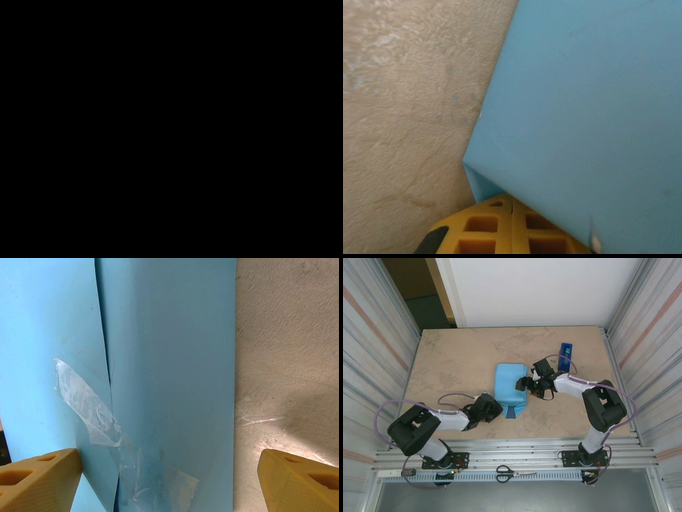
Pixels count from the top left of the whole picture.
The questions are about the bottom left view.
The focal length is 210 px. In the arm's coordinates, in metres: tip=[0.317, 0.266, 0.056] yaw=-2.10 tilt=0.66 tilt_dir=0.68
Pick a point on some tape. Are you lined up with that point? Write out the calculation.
Tape: pixel (106, 427)
Going straight down, the gripper lands at: (169, 459)
Offset right in the picture ≈ -0.018 m
Offset up in the picture ≈ 0.019 m
Picture right, in the arm's axes = (cos(yaw), sin(yaw)) = (cos(-2.10), sin(-2.10)) = (-0.505, -0.863)
Picture up, in the arm's axes = (-sin(yaw), cos(yaw)) = (0.863, -0.505)
Move = offset right · picture right + offset up · picture up = -0.018 · (-0.505, -0.863) + 0.019 · (0.863, -0.505) = (0.025, 0.006) m
New position = tip + move = (0.317, 0.266) + (0.025, 0.006) = (0.342, 0.272) m
Distance to move = √(0.025² + 0.006²) = 0.026 m
Lined up (within 0.02 m)? 0.026 ≥ 0.02, so no
